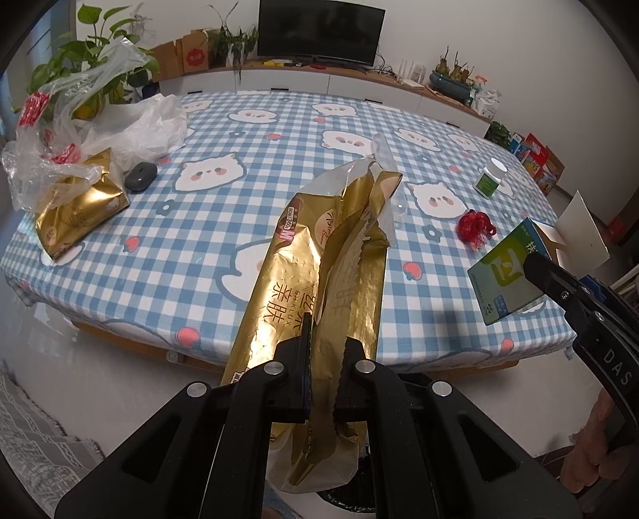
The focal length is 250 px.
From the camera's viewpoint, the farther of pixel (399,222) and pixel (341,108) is pixel (341,108).
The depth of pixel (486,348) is 21.2 cm.
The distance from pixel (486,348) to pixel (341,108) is 54.0 cm.
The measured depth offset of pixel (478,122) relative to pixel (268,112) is 77.9 cm.
